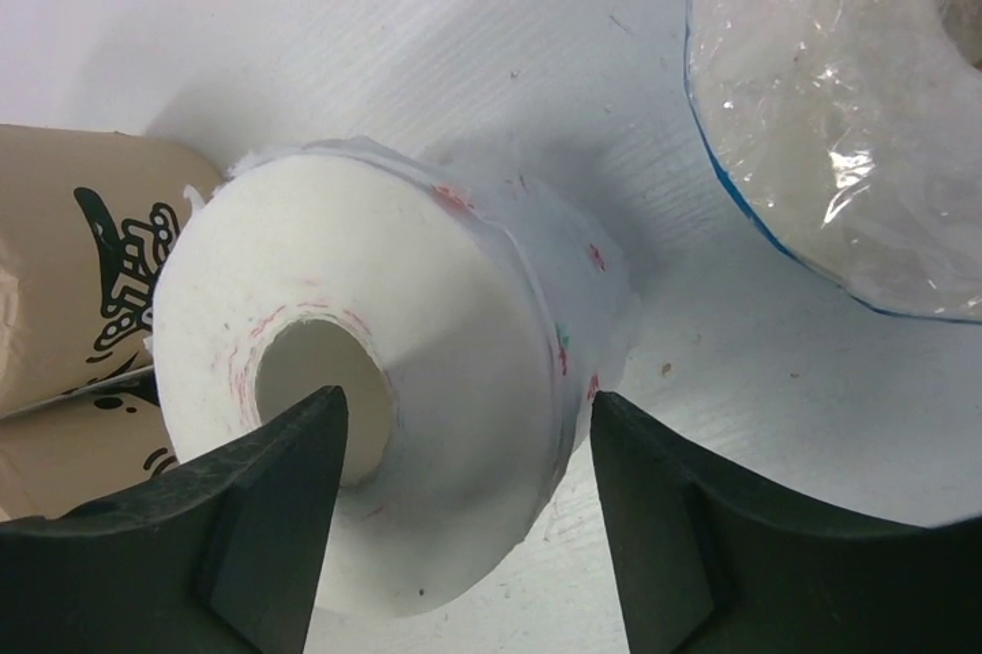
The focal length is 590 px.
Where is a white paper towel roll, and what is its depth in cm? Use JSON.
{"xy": [385, 279], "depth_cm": 12.2}
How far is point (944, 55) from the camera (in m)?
0.09
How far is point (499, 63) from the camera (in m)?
0.22
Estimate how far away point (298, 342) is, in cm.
13.7
